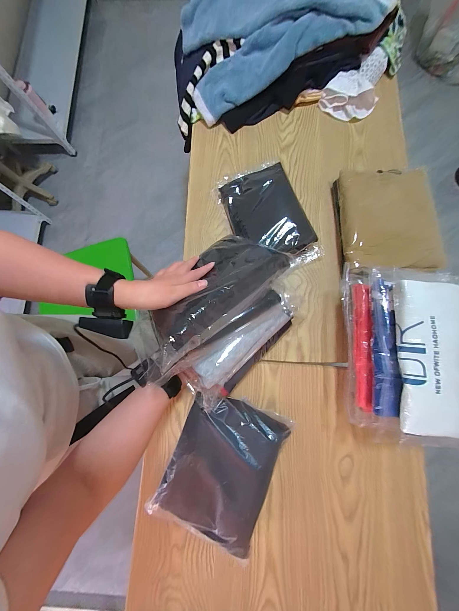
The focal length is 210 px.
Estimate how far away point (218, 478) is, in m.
0.371
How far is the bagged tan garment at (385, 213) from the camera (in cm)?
49.1
